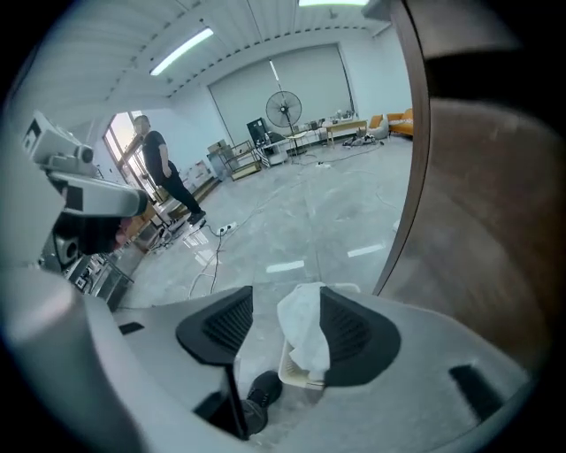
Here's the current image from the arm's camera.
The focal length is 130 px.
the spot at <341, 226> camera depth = 2.9 ft
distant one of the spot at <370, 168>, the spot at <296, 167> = the spot at <296, 167>
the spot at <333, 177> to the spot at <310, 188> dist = 1.1 ft
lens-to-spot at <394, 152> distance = 5.2 ft
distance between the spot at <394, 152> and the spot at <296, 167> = 5.3 ft
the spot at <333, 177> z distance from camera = 4.9 ft
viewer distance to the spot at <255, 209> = 4.9 ft
